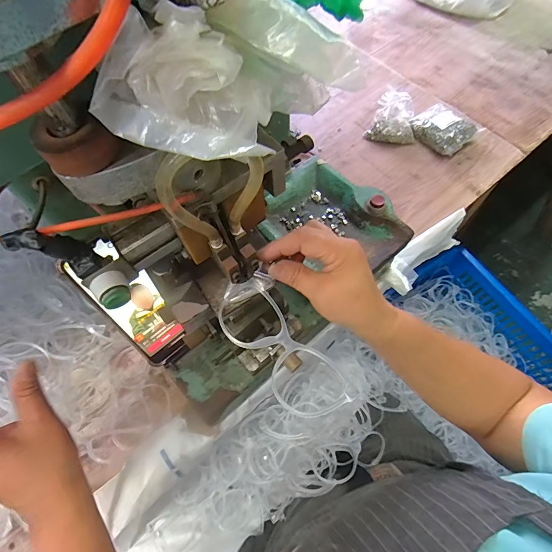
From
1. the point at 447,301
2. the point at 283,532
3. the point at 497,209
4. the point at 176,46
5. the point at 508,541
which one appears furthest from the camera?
the point at 497,209

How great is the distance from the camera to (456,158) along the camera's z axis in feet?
1.961

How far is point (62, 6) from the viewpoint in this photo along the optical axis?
0.355 feet

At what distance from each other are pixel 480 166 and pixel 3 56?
65.4 centimetres

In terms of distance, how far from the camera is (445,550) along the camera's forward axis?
0.224 metres

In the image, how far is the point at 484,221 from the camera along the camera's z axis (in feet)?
4.382

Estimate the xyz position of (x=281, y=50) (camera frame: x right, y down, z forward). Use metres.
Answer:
(0.002, -0.087, 0.134)

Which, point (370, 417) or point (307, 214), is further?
point (370, 417)

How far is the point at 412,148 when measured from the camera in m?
0.612

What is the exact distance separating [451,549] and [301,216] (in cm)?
38.2

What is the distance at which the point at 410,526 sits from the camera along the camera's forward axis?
0.249 m

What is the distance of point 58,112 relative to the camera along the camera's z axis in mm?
150

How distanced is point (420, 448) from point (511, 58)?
0.763m

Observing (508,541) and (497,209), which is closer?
(508,541)

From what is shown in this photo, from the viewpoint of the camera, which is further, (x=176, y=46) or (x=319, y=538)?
(x=319, y=538)

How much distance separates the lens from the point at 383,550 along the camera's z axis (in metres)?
0.246

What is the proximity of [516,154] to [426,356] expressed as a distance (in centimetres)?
48.6

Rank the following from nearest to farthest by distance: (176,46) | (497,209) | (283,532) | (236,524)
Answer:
(176,46), (283,532), (236,524), (497,209)

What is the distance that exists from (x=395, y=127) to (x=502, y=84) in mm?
266

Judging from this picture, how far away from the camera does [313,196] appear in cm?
50.6

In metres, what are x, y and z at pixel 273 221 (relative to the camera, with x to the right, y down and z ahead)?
(-0.004, -0.076, 0.485)

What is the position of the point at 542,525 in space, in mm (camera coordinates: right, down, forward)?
(161, 151, 212)

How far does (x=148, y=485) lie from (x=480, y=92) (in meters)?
0.839
